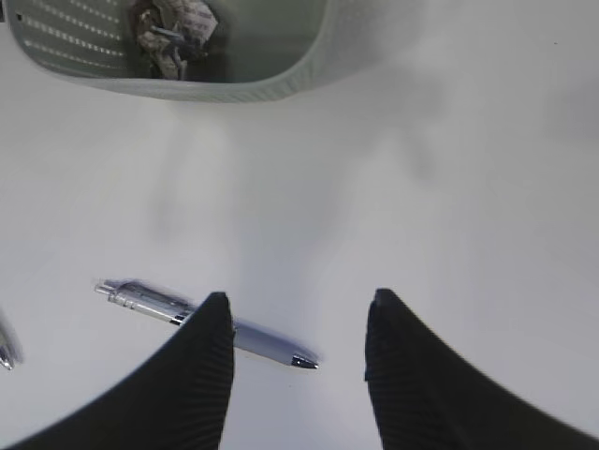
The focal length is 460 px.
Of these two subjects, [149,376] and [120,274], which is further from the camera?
[120,274]

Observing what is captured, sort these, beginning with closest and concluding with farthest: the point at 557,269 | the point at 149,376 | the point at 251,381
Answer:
the point at 149,376, the point at 557,269, the point at 251,381

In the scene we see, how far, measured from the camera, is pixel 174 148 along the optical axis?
297mm

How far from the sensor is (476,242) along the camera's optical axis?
277 mm

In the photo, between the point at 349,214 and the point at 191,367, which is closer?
the point at 191,367

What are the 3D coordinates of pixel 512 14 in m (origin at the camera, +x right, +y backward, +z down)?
(0.124, -0.272, -0.113)

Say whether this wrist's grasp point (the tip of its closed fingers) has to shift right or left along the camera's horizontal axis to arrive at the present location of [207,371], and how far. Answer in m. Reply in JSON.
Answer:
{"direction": "left", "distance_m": 0.017}

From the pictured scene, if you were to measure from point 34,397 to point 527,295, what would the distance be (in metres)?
0.327

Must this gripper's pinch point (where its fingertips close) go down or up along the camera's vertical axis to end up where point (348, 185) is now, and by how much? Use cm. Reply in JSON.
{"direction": "up", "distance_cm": 3.9}

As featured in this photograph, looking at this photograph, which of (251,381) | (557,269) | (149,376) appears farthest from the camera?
(251,381)

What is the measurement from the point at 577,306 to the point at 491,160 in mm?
98

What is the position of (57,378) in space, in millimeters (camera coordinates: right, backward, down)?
(-164, -311, 115)

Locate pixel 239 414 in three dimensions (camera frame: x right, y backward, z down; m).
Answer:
(-0.040, -0.297, 0.134)

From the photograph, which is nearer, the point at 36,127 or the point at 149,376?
the point at 149,376

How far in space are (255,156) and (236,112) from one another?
0.030 meters

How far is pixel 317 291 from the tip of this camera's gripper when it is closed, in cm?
17.0

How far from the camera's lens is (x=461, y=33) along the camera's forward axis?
27.6 centimetres

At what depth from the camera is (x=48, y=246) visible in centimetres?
30.8

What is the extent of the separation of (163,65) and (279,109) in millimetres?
73

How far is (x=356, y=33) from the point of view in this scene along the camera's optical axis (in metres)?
0.283

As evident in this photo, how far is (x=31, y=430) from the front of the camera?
0.315 m

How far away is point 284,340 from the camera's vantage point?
0.956 feet

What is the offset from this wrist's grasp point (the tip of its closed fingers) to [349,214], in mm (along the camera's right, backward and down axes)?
(31, -164, -21)

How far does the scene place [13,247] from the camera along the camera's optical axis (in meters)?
0.311

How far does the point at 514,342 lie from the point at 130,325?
241mm

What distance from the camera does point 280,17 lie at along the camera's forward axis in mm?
285

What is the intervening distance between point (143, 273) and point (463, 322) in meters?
0.204
